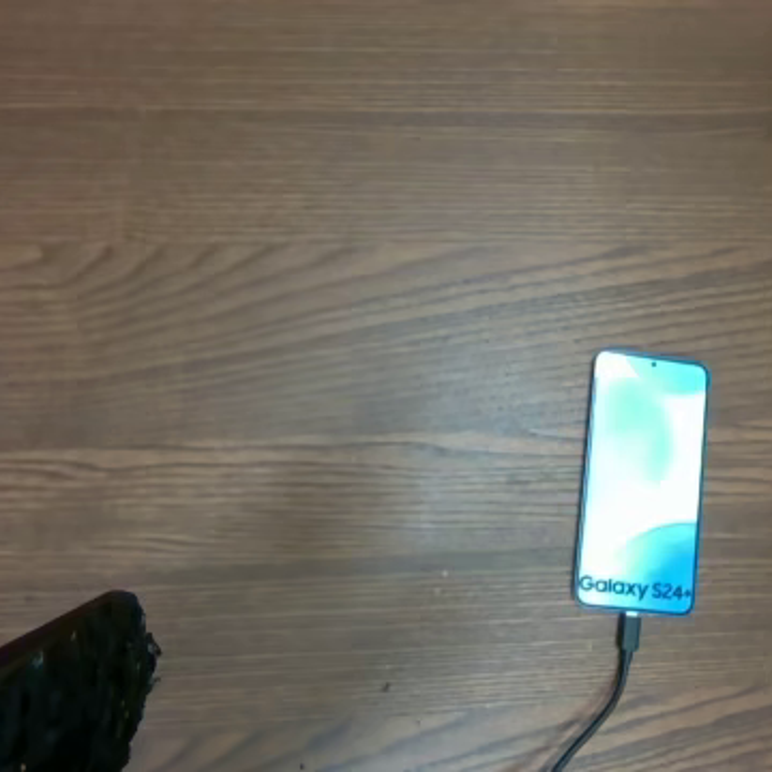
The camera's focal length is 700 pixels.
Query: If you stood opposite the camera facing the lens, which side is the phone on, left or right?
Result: left
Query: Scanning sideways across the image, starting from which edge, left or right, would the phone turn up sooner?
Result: right
